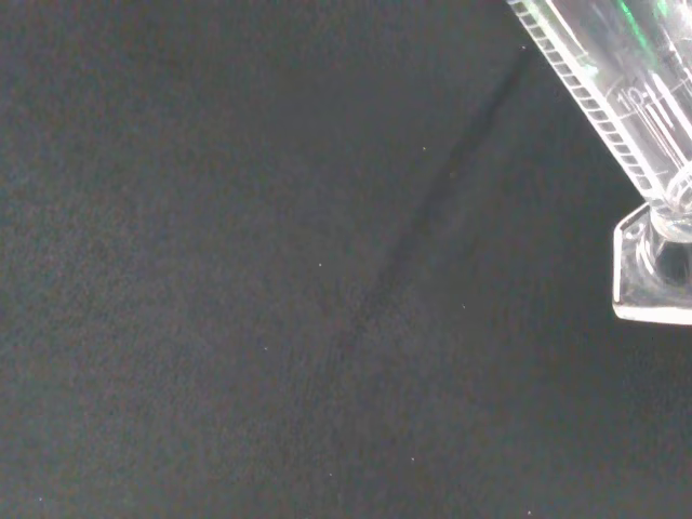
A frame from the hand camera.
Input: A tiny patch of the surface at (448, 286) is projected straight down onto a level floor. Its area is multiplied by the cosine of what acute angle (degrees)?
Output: 0 degrees
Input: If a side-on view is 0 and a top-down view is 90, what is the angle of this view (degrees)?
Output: 72 degrees
